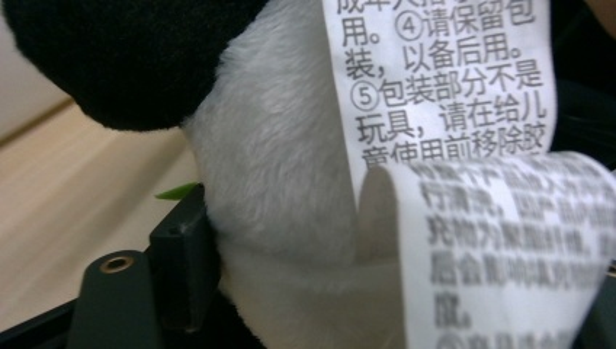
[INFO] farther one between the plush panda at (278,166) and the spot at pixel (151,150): spot at pixel (151,150)
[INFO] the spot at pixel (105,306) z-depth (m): 0.057
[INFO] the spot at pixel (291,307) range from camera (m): 0.081
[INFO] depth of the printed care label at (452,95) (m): 0.085
